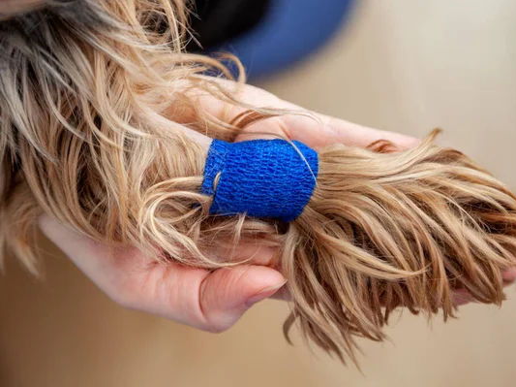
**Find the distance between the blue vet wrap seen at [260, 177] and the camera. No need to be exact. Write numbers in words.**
thirteen inches

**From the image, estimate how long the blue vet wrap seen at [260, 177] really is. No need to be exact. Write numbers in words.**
two inches

